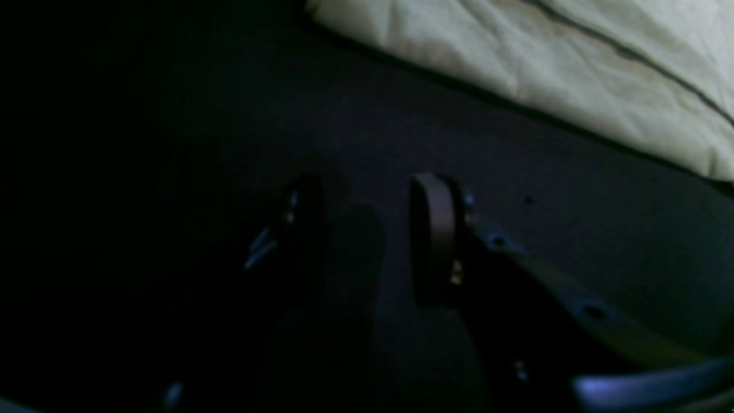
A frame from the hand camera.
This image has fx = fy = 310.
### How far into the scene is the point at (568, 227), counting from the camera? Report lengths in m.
Approximately 0.169m

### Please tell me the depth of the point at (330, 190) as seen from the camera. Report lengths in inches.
Approximately 5.1in

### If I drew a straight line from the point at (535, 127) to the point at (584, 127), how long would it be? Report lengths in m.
Approximately 0.035m

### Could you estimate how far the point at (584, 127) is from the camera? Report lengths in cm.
Approximately 17.8cm

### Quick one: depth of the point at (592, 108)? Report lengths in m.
Approximately 0.177m

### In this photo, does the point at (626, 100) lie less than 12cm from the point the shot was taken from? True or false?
False

